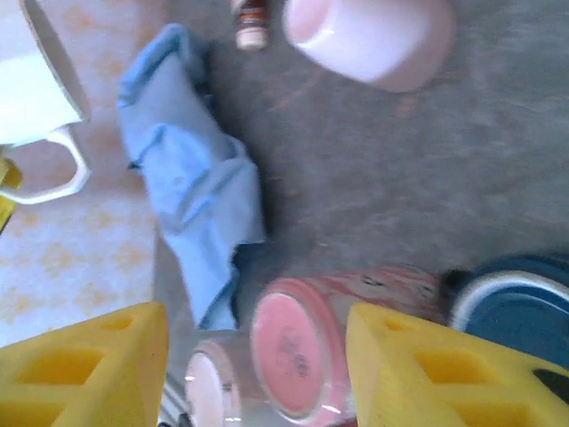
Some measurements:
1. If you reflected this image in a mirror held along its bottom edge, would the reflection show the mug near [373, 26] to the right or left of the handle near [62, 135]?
right
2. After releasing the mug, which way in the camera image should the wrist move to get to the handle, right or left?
left
